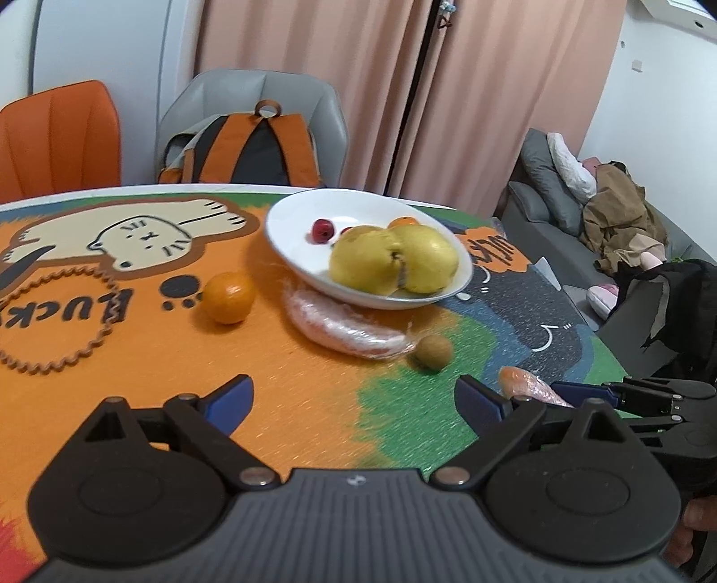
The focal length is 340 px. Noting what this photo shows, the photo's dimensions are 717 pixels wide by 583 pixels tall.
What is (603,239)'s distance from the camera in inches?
62.61

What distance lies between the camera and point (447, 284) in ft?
0.964

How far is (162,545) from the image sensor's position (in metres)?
0.036

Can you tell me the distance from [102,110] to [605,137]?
9.867 ft

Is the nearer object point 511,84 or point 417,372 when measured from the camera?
point 417,372

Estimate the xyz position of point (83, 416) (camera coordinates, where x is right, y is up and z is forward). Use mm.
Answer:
(-174, -75, 150)

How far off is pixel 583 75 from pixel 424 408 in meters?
2.528

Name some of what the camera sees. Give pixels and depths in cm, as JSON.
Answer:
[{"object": "colourful printed table", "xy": [291, 404], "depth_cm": 20.6}]

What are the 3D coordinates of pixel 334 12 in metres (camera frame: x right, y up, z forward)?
(-0.089, 1.220, 1.031)

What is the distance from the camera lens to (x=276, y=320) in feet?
0.855

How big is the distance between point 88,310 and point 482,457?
0.293 m

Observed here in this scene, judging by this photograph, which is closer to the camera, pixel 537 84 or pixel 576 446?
pixel 576 446

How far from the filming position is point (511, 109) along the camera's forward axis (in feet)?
5.105

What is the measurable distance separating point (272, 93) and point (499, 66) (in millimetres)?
1368

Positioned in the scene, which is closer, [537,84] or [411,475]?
[411,475]

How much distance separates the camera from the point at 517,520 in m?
0.044

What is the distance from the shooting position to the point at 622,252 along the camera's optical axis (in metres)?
1.420

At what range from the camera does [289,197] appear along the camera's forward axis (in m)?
0.346
